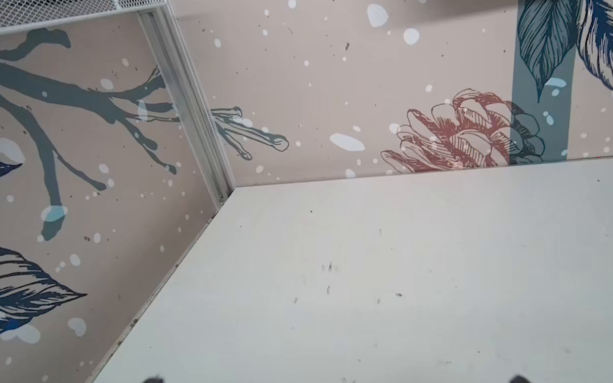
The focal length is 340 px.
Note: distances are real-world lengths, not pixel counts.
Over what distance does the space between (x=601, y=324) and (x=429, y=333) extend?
15.4 centimetres

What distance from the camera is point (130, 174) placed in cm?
53.6

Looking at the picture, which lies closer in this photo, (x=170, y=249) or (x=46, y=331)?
(x=46, y=331)

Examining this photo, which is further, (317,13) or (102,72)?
(317,13)

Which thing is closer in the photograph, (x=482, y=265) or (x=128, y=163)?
(x=482, y=265)

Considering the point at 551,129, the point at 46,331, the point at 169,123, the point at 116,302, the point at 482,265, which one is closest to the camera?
the point at 482,265

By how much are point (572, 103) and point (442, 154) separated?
20.6 cm

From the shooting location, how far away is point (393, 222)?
0.484 meters

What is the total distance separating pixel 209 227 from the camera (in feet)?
1.936

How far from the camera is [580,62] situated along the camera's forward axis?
1.586 feet

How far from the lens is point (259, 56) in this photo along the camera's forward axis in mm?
598

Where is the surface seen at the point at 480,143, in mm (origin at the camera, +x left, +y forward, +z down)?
(-304, 571, -77)

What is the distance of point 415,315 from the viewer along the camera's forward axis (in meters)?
0.348

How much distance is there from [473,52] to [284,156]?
0.368m

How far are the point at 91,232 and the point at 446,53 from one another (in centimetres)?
56.6

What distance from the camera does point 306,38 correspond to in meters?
0.566

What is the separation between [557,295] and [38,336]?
0.560 metres

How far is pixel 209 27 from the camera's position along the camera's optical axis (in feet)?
1.951

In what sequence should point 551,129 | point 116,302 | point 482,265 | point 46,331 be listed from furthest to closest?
point 551,129 > point 116,302 > point 46,331 > point 482,265

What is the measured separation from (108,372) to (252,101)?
1.440 feet

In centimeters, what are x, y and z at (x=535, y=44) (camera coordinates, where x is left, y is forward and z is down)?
(-34.5, 48.9, -20.6)

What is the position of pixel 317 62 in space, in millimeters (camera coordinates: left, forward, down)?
(-21, 581, -203)

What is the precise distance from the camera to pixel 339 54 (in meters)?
0.567
